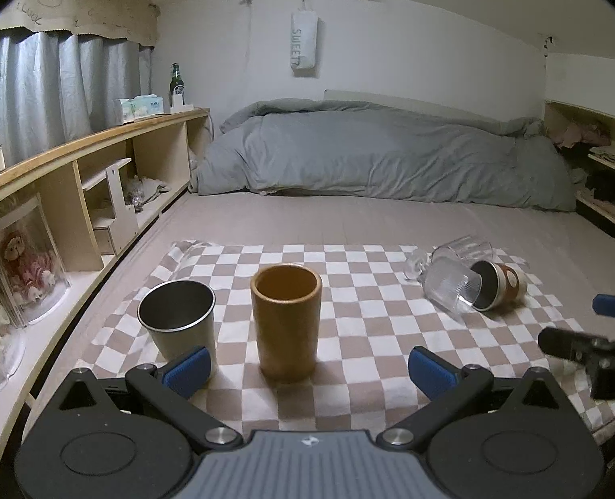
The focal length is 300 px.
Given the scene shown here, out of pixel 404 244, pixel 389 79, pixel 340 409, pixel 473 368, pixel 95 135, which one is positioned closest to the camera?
pixel 473 368

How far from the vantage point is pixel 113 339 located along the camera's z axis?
379 millimetres

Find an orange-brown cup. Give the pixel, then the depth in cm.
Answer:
[286, 319], 27.6 cm

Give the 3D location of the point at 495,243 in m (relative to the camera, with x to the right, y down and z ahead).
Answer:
(0.607, -0.033, 0.840)

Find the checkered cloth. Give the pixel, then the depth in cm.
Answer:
(350,327), 40.7 cm

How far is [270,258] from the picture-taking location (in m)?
0.567

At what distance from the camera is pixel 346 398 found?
305 mm

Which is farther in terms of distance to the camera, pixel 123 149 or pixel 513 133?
pixel 513 133

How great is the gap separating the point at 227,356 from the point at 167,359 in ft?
0.289

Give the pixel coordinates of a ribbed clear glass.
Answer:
[453,285]

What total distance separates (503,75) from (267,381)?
1.924 metres

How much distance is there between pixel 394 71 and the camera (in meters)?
1.293

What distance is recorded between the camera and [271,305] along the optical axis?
271 millimetres

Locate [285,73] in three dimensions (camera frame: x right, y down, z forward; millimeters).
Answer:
(-109, -866, 1287)

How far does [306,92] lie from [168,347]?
1391mm

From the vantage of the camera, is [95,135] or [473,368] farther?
[95,135]

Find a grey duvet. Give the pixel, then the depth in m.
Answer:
[370,159], 1.133 m

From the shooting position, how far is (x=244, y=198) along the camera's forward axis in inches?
42.21

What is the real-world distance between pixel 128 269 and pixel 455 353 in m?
0.673

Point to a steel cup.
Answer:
(180, 319)

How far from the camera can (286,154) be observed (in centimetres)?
109.2

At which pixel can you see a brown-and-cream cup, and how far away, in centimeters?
(499, 283), 39.8 centimeters

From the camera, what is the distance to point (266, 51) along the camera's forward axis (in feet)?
4.013
